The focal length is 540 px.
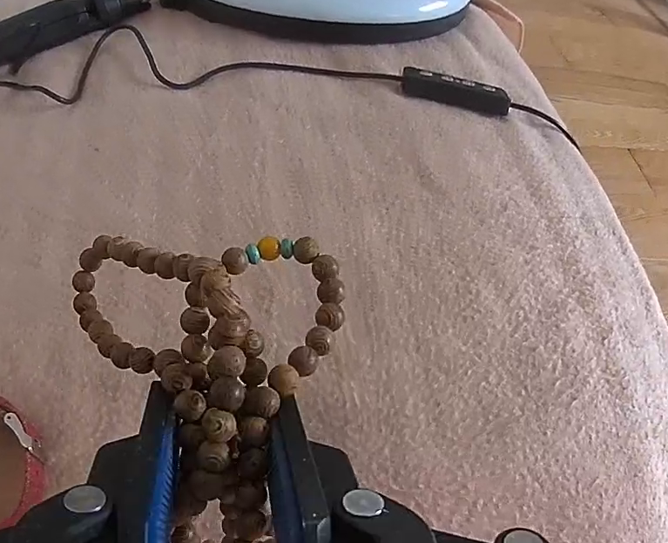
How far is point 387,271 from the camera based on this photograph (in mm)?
241

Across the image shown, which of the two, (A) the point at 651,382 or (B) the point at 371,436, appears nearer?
(B) the point at 371,436

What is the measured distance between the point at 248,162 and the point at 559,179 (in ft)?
0.597

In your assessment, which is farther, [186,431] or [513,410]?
[513,410]

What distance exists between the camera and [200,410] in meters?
0.104

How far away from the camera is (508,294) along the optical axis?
9.49 inches

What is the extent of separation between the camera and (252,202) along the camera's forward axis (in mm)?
255

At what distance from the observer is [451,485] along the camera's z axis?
190mm

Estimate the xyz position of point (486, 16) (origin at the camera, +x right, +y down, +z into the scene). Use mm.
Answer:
(139, -210, 409)

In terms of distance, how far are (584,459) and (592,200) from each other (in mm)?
161

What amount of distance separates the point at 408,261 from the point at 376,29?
186mm

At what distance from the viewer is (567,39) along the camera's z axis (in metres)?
1.063

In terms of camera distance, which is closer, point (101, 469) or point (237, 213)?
point (101, 469)

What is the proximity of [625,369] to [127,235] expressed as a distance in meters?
0.246

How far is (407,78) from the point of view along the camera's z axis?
0.316 meters

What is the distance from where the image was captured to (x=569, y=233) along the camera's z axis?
0.270 metres

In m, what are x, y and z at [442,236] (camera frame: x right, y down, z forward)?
(0.053, -0.016, 0.256)

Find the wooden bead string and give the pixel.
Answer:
(211,334)
